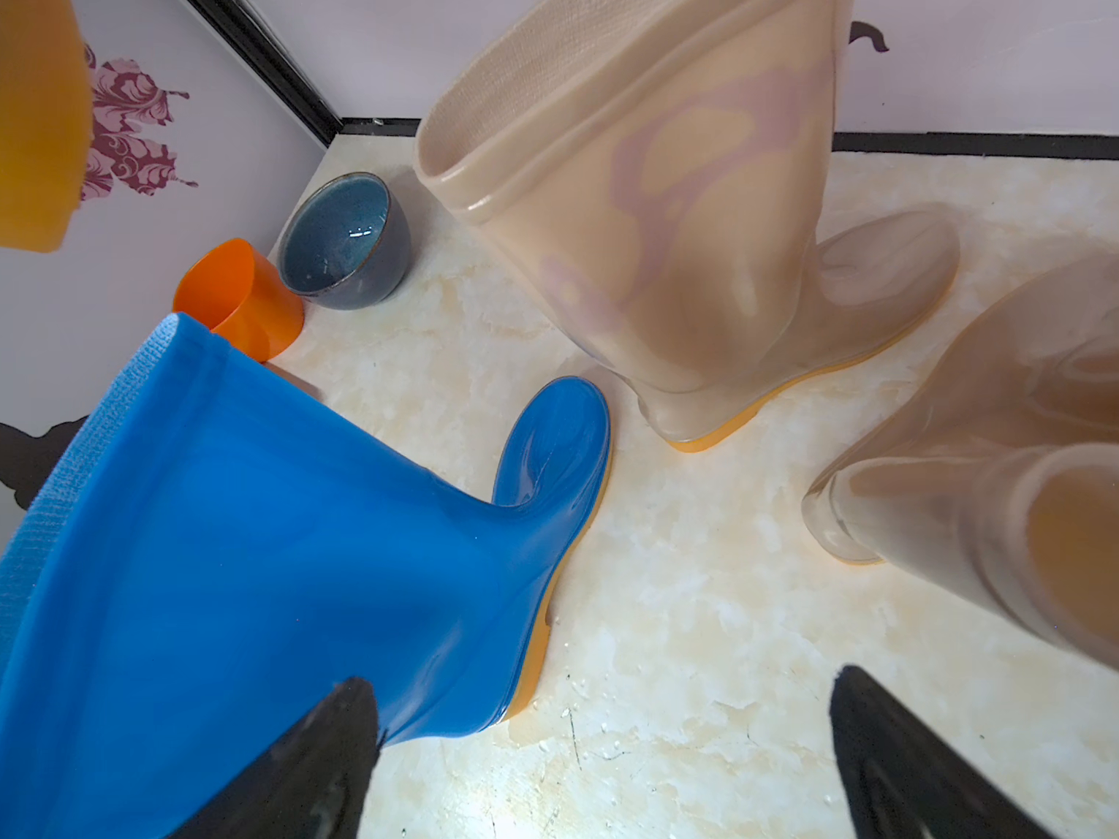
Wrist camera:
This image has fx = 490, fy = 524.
Q: To keep a napkin apart from the grey-blue bowl at (x=351, y=217), which side of the photo, left or right, should it be placed on?
A: right
Q: If the camera swivels sideways, in which direction, left or right, is the grey-blue bowl at (x=351, y=217) lost before it is ever centred?
A: right
